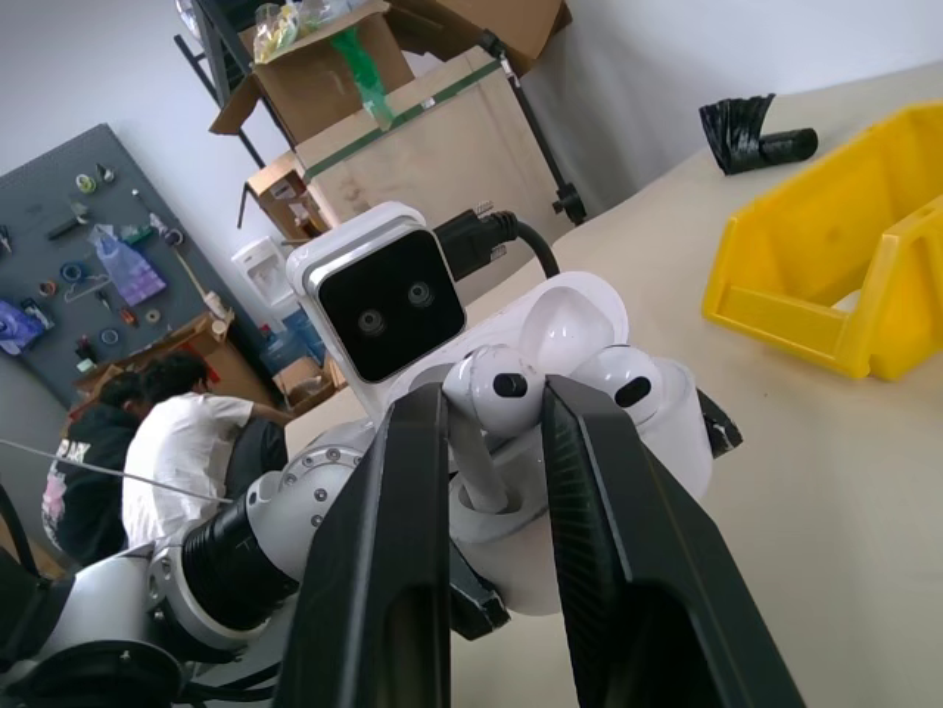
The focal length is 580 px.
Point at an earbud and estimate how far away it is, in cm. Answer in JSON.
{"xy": [492, 384], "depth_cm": 9.7}
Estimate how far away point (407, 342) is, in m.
0.188
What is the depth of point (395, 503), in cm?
6.5
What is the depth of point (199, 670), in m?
0.275
